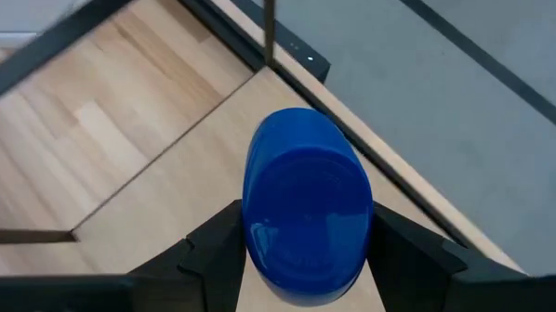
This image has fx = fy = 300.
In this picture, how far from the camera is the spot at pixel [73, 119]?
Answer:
About 29.1 cm
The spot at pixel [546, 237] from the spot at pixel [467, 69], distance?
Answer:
About 71.5 cm
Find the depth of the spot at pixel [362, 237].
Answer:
About 8.9 cm
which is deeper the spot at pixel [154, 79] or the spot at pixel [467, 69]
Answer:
The spot at pixel [467, 69]
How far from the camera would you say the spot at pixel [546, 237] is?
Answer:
About 108.5 cm
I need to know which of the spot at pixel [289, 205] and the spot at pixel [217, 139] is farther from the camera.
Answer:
The spot at pixel [217, 139]
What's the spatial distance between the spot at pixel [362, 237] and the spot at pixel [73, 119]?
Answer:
About 30.7 cm
